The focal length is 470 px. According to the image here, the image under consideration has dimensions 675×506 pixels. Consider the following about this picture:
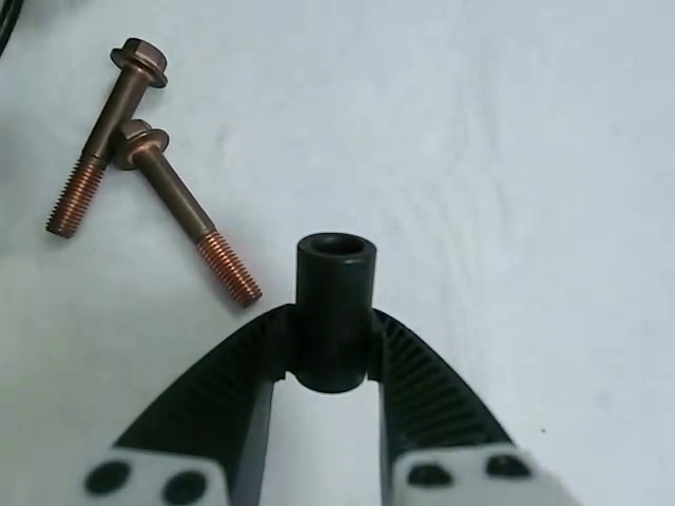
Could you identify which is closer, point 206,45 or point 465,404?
point 465,404

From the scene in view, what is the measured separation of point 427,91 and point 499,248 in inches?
2.75

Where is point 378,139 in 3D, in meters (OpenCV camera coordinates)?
(0.012, -0.045, 0.186)

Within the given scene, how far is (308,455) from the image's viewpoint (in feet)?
0.52

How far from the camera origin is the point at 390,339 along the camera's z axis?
12.0 centimetres

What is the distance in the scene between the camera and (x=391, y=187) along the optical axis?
7.17 inches

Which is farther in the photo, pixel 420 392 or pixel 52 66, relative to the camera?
pixel 52 66

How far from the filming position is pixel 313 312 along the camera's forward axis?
11.8 centimetres

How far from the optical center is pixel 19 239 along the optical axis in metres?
0.17

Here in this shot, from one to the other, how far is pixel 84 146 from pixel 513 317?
0.16 meters

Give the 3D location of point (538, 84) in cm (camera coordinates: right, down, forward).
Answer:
(7.9, -7.0, 19.7)

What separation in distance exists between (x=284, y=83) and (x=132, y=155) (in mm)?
64

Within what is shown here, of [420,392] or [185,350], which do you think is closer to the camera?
[420,392]

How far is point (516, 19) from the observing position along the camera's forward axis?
20.4 cm

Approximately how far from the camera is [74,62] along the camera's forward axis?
184 millimetres

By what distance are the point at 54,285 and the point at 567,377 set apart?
0.18 m

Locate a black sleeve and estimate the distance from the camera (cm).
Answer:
[334, 299], 11.6 cm

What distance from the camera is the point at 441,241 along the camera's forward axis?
0.586ft
